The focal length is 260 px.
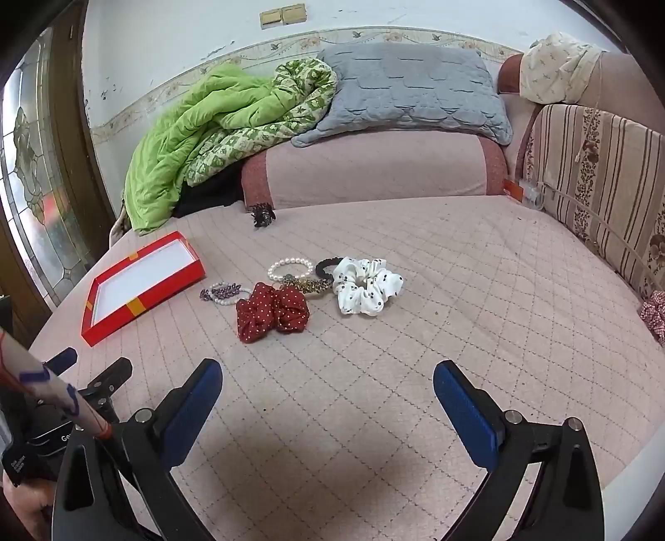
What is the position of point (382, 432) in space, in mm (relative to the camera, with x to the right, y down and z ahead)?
(44, 117, 181)

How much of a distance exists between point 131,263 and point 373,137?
715mm

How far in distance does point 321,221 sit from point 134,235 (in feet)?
2.156

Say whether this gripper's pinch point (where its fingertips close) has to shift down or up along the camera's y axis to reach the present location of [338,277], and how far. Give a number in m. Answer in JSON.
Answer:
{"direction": "up", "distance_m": 0.048}

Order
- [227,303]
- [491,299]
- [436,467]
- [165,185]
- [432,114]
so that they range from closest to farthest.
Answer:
[436,467]
[491,299]
[227,303]
[432,114]
[165,185]

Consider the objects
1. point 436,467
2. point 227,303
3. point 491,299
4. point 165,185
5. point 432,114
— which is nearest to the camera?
point 436,467

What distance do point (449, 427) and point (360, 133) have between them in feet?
2.274

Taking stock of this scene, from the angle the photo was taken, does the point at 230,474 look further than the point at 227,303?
No

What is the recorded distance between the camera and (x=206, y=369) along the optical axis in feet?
0.305

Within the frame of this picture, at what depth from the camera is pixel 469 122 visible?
543 mm

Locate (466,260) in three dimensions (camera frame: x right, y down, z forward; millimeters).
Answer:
(220, -43, 364)

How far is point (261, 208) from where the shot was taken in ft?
1.825

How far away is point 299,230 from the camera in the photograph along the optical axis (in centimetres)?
51.9

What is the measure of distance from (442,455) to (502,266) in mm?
311

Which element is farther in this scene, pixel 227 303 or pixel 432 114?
pixel 432 114

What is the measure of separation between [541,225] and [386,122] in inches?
18.90

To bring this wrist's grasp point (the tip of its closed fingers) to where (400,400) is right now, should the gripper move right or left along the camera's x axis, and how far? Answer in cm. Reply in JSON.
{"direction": "right", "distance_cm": 6.3}

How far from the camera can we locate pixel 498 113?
1.672 feet

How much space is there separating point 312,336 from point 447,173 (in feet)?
1.963

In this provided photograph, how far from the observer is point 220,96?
1.883 feet

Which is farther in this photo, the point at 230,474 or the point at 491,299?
the point at 491,299

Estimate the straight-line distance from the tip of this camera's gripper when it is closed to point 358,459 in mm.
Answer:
105

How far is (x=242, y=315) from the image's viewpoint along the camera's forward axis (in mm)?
301

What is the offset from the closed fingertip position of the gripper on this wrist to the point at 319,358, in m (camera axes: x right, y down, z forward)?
(-0.010, 0.037, 0.129)

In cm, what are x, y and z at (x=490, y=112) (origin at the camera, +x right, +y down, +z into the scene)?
(48.5, -52.1, 51.3)

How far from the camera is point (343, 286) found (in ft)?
1.020

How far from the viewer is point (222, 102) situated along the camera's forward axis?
574mm
